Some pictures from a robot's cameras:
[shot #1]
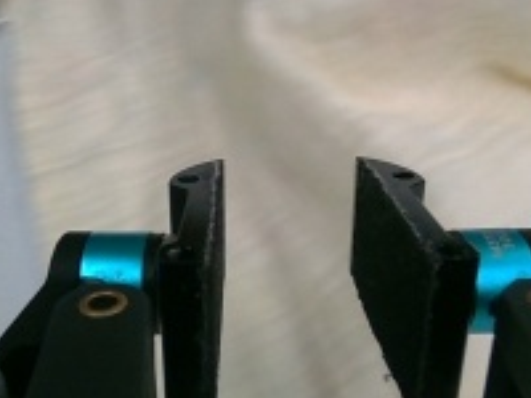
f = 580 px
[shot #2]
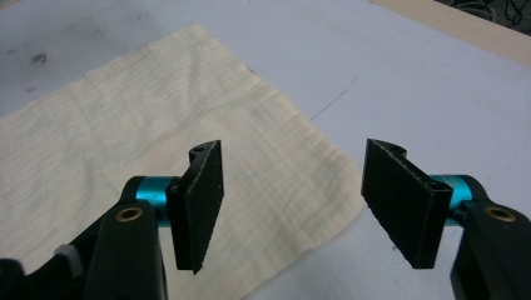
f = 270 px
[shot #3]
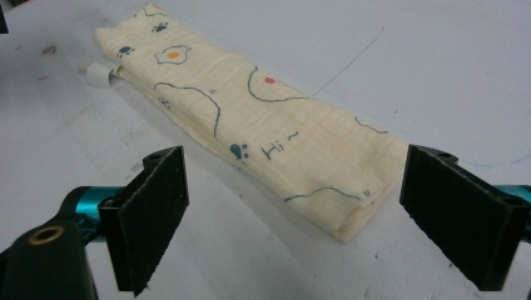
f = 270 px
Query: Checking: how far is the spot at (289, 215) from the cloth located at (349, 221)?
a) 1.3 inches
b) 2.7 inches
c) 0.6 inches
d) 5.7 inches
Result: a
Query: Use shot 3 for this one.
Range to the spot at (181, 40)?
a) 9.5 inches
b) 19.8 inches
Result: a
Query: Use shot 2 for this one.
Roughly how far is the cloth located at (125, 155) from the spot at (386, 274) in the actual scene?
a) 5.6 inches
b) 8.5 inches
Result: b
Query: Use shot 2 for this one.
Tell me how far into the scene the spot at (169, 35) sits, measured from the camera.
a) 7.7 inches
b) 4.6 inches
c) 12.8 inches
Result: c
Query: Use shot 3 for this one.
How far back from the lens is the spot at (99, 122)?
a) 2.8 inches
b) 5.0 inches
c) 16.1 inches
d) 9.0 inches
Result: d
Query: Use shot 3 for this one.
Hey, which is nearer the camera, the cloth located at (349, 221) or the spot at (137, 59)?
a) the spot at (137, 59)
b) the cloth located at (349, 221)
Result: b
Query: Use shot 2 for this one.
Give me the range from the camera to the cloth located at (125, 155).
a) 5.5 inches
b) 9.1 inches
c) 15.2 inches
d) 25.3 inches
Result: b
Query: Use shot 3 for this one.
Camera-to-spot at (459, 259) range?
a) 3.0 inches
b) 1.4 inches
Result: a
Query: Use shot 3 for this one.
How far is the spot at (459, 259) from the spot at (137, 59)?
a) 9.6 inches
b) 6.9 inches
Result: a
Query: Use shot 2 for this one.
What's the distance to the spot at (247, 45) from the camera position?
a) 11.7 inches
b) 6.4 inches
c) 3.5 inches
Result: a
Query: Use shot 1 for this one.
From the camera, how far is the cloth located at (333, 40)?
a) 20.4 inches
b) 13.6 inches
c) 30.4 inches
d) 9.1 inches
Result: d
